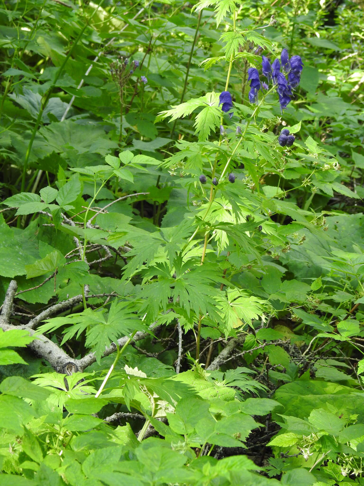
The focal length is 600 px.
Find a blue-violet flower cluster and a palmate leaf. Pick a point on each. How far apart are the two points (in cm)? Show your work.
Blue-violet flower cluster: pixel (277, 77), depth ~ 109.1 cm
Palmate leaf: pixel (202, 117), depth ~ 104.4 cm
Gap across the image ~ 16.0 cm
Depth gap = 109.1 - 104.4 = 4.7 cm
Distance = sqrt(gap across the image**2 + depth gap**2) = sqrt(16.0**2 + 4.7**2) = 16.7 cm
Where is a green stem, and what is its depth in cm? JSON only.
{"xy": [188, 68], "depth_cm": 189.7}
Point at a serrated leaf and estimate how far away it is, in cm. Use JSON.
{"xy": [45, 265], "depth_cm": 107.1}
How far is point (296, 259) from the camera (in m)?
1.522
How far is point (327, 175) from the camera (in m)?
1.323
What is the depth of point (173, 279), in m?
0.901
